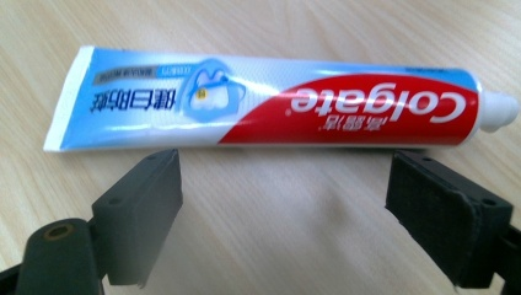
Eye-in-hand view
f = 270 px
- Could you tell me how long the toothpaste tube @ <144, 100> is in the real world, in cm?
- It's about 20.6 cm long.
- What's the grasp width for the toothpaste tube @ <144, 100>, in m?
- 0.039 m, roughly.
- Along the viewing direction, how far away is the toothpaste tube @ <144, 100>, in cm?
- It's about 12.1 cm away.
